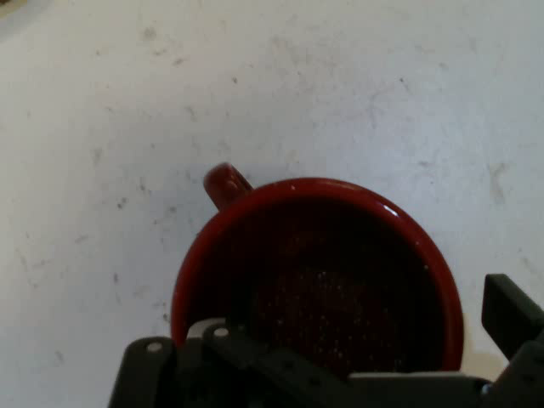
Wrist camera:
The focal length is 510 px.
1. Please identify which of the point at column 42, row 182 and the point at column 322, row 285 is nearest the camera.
the point at column 322, row 285
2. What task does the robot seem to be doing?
Possibly picking up or placing a mug
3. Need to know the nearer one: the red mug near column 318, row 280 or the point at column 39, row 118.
the red mug near column 318, row 280
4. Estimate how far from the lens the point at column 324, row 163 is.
272 mm
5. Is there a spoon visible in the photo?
No
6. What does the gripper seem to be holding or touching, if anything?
It's at the red mug's rim, but contact isn't clear
